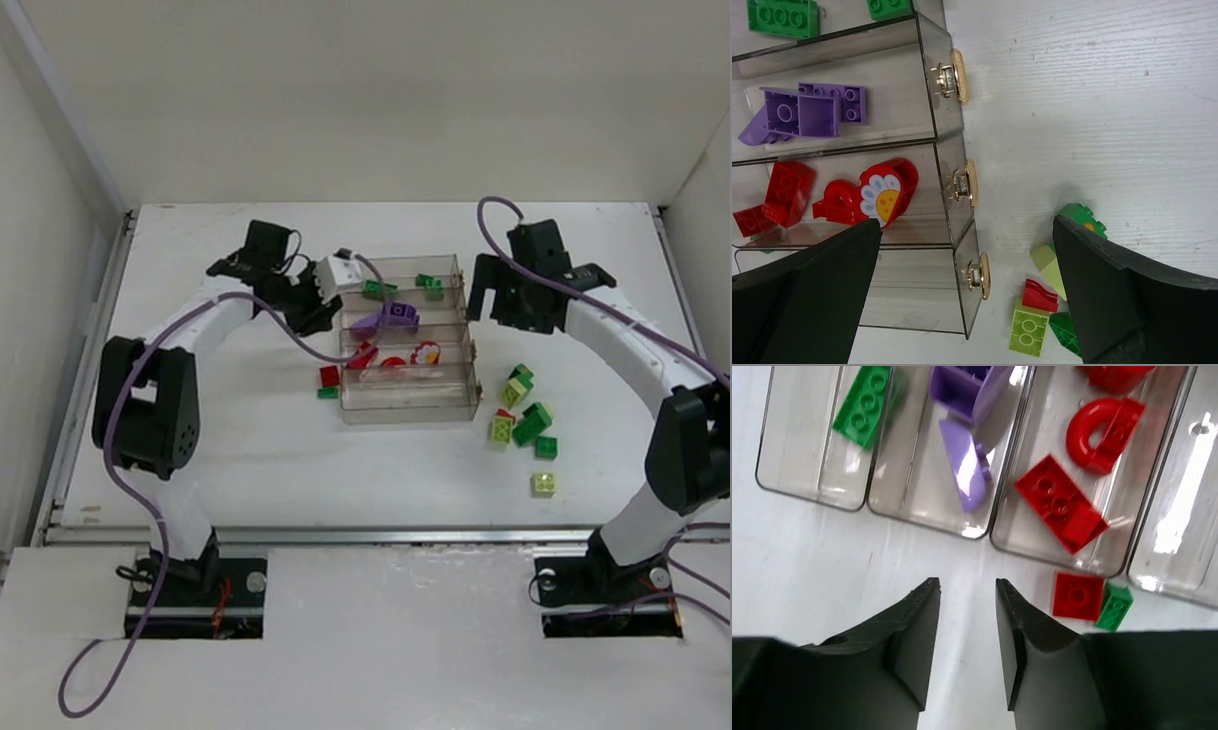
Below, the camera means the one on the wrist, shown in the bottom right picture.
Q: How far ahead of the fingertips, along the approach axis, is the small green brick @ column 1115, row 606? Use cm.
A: 2.1 cm.
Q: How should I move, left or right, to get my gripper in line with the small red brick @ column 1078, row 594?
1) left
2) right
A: 2) right
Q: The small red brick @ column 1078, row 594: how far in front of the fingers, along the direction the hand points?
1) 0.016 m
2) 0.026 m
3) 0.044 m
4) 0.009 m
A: 2) 0.026 m
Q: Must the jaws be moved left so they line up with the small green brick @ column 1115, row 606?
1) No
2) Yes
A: 1) No
